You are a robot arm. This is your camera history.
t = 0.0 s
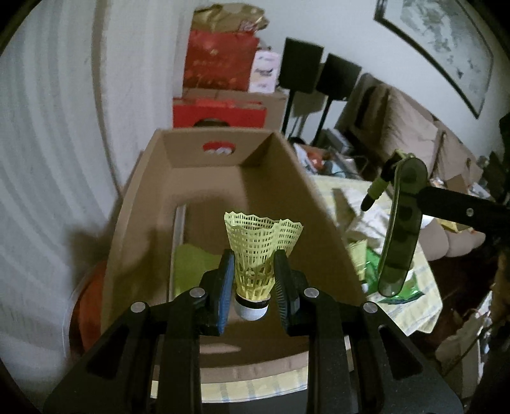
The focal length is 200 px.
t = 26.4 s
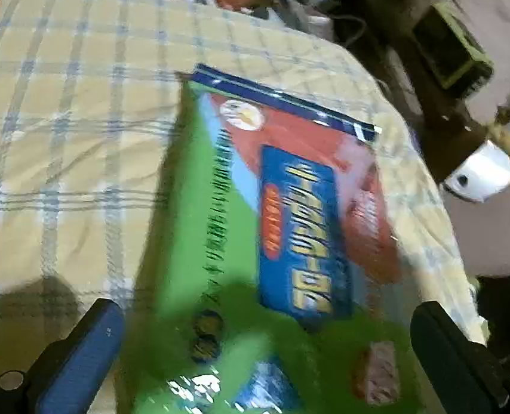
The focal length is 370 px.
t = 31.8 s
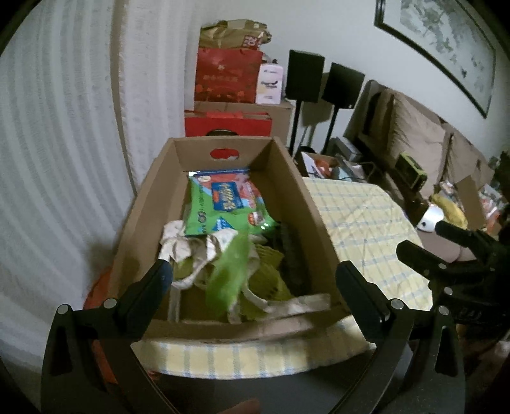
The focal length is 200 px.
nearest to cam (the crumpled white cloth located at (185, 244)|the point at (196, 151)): The crumpled white cloth located at (185, 244).
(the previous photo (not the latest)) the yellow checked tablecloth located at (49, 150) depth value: 0.161 m.
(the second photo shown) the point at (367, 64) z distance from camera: 0.638 m.
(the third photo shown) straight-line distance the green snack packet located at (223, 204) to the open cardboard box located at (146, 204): 0.131 m.
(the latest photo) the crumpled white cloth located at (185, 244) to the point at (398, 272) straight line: 0.375 m.
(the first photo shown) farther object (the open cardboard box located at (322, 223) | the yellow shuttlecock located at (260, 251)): The open cardboard box.
